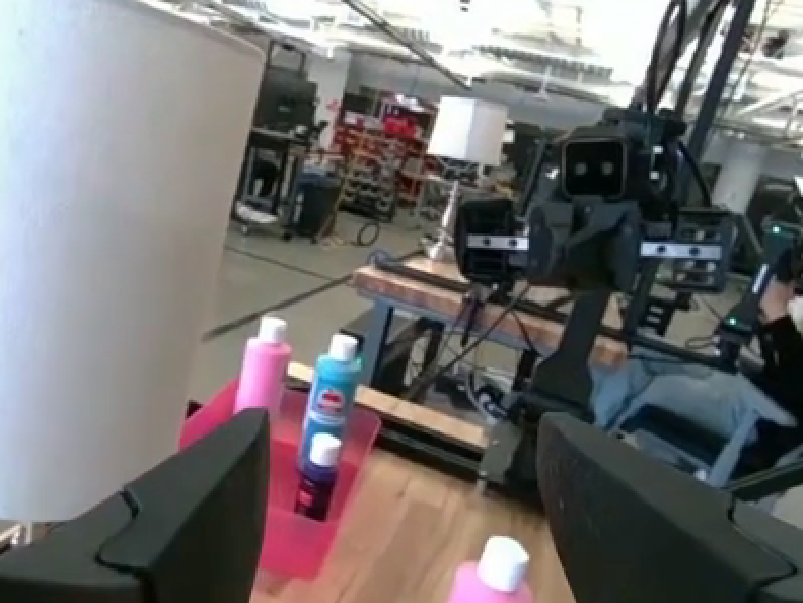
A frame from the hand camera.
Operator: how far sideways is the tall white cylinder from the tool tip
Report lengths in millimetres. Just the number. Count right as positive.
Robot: -130
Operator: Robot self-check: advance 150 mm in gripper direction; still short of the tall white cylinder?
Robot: yep
